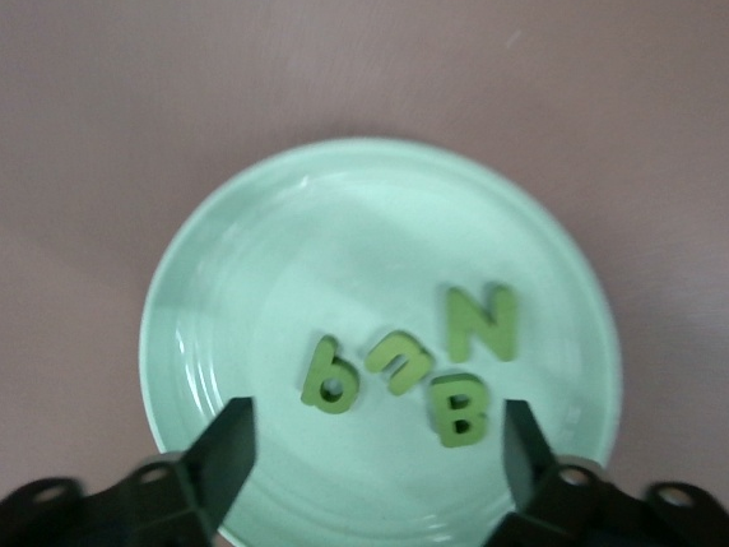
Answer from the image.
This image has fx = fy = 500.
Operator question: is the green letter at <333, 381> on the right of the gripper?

no

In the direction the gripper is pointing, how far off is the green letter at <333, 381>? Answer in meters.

0.063 m

